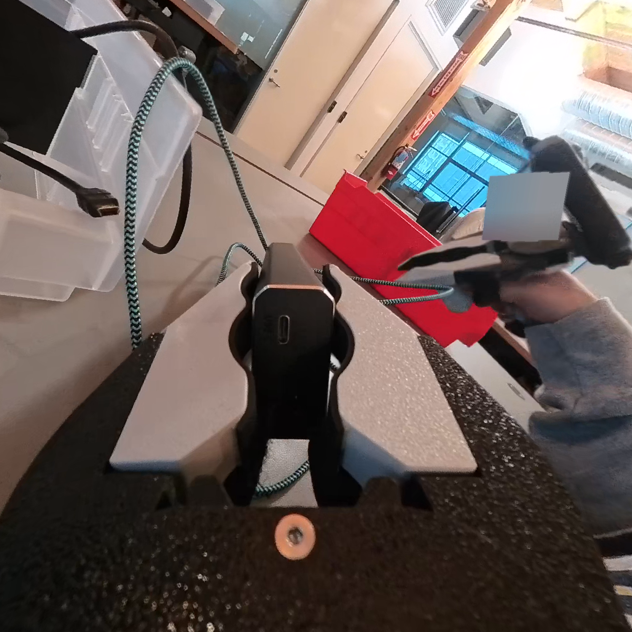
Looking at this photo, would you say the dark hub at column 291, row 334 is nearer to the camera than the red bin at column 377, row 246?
Yes.
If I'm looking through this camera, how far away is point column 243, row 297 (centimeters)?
Around 10.7 centimeters.
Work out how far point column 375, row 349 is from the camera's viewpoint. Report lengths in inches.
Around 3.6 inches.
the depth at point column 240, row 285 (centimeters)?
Around 11.2 centimeters.
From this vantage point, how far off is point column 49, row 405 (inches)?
Around 4.4 inches.
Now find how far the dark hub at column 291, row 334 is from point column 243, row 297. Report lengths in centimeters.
Around 2.2 centimeters.
